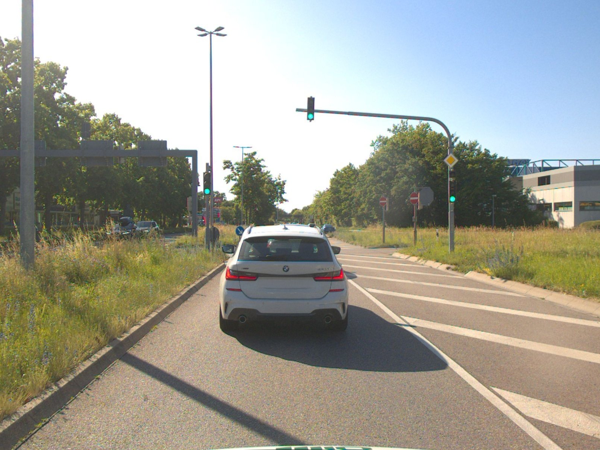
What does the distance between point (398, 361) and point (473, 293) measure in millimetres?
7380

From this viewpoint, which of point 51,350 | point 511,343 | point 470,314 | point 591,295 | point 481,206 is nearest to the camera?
point 51,350

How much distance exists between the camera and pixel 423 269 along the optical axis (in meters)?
20.4

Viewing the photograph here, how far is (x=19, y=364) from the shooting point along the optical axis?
5499mm

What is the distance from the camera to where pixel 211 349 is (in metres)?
7.37

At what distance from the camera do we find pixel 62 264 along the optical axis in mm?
11719

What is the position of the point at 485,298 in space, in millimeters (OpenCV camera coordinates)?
(3883, 1469, 12740)

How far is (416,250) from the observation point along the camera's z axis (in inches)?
1110

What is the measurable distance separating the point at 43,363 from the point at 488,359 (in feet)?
15.6

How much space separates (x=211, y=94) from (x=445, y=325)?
35.9m

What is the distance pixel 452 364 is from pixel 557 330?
307 centimetres

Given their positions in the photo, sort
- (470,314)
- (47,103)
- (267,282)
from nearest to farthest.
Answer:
(267,282) → (470,314) → (47,103)

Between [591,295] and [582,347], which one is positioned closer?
[582,347]

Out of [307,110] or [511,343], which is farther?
[307,110]

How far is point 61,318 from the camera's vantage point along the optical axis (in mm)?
7877

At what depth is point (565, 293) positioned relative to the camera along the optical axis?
12.6 meters

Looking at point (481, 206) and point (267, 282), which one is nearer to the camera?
point (267, 282)

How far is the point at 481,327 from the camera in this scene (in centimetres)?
909

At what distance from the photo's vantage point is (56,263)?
12.6m

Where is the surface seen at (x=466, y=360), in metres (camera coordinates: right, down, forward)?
(1.86, 1.45, 6.81)

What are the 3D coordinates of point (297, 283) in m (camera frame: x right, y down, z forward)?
(-0.03, 0.71, 7.66)

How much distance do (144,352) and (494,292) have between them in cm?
915

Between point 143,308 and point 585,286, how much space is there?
874cm
